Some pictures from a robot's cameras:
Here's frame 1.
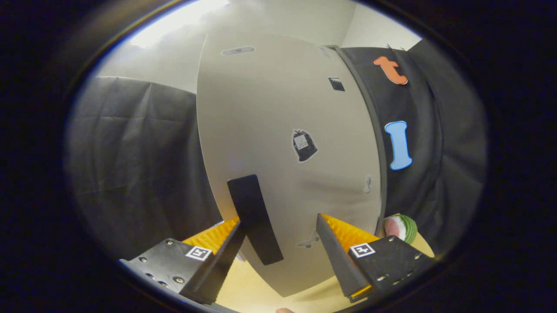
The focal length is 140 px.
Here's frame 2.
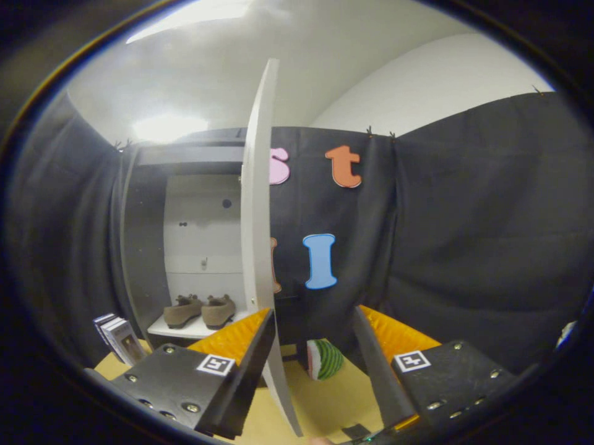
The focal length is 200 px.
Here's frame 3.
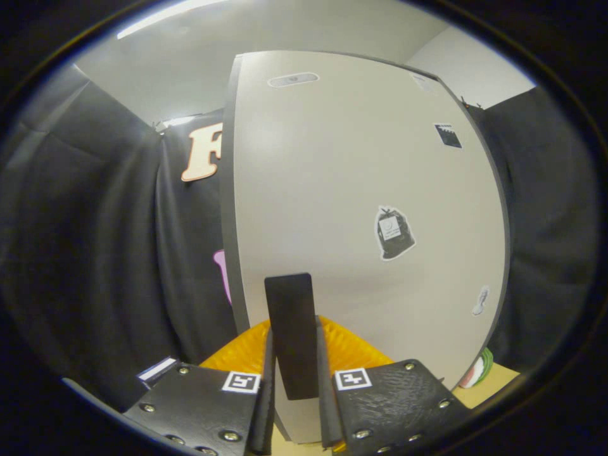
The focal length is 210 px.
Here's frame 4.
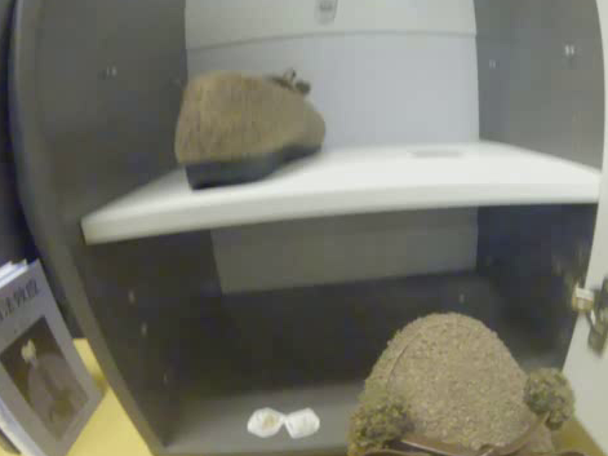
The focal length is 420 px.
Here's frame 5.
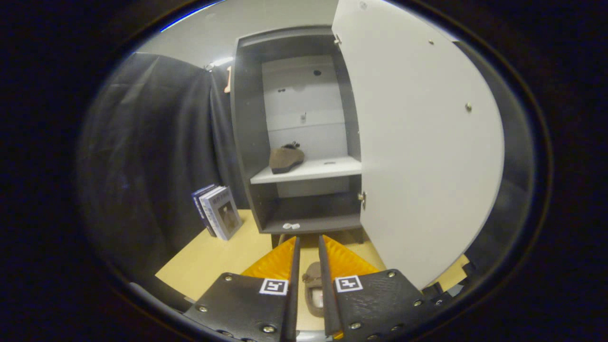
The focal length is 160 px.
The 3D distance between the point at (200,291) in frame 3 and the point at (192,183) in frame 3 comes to 12.6 in.
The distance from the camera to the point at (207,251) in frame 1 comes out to 2.8 in.
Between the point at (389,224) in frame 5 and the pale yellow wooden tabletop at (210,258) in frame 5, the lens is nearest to the point at (389,224) in frame 5.
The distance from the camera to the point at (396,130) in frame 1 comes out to 22.5 in.
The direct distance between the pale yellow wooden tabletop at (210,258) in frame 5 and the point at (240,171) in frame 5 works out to 18.1 in.
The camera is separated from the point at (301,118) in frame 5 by 25.8 in.
